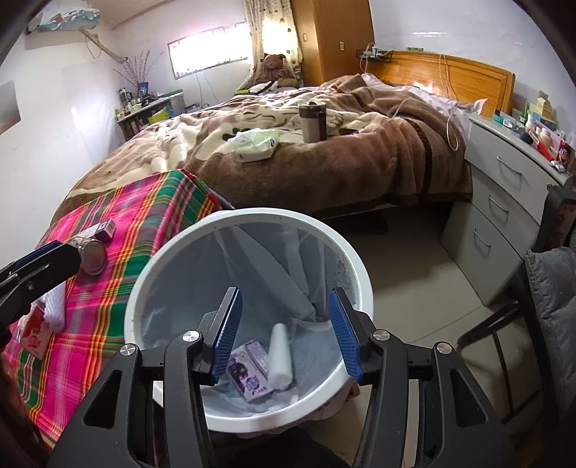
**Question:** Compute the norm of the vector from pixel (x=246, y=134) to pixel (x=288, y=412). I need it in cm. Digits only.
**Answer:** 60

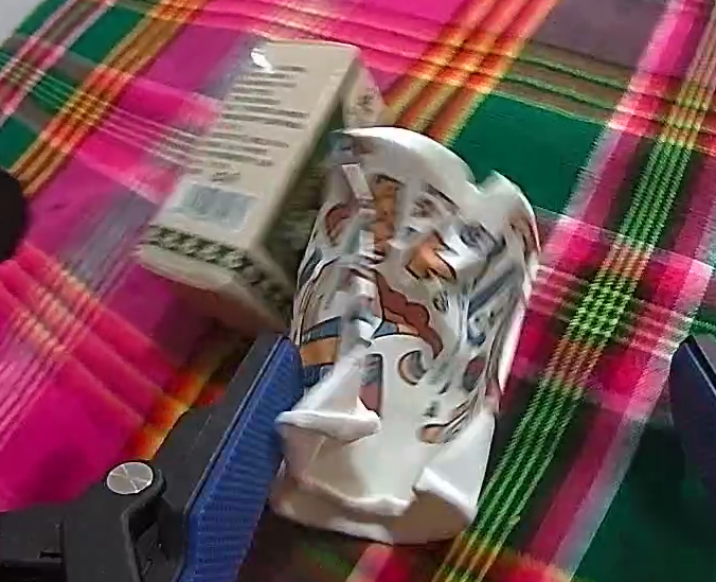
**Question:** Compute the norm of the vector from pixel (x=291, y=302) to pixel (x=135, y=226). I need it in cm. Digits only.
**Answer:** 8

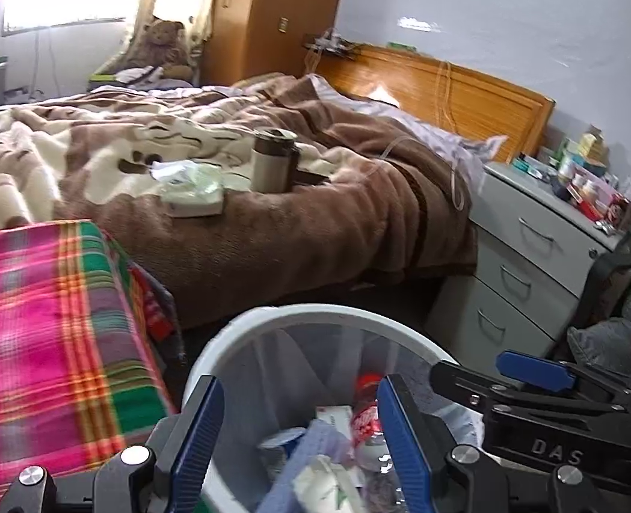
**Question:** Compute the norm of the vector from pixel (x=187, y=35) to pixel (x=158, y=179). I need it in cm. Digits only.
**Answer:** 216

